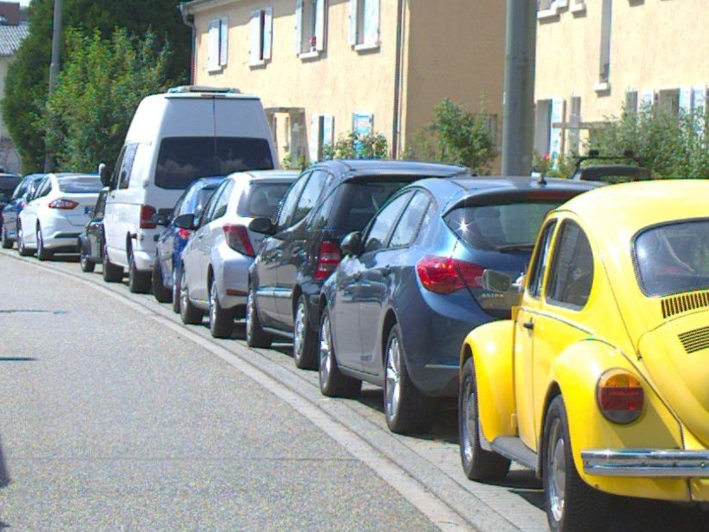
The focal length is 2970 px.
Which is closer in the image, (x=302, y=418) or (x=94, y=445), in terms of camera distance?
(x=94, y=445)

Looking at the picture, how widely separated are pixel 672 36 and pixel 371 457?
32182mm

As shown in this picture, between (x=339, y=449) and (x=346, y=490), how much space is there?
2.02 m

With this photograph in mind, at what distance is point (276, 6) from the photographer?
7923 centimetres

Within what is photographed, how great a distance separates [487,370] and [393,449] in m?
1.98

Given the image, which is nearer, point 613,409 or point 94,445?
point 613,409

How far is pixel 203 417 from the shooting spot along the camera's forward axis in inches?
725

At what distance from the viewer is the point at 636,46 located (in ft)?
164

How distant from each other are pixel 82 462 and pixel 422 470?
69.9 inches

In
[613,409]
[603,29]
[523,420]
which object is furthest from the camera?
[603,29]

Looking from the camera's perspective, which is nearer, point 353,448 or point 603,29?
point 353,448

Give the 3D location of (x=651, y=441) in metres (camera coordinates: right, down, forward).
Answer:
(1.15, 0.68, 11.68)

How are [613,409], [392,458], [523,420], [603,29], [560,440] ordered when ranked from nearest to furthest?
[613,409], [560,440], [523,420], [392,458], [603,29]

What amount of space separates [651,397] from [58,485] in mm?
3819

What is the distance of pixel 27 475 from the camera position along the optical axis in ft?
48.9

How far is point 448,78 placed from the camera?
208ft

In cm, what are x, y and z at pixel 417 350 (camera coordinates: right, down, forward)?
(36, 48, 1701)

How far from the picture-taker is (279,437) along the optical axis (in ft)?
56.0

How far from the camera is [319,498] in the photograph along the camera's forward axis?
14069mm

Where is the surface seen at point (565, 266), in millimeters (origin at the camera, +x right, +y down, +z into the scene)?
(965, 3, 13695)

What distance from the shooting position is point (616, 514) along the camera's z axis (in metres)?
11.8

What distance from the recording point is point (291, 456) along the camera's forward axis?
1605 cm

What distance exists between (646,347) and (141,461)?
4352 millimetres
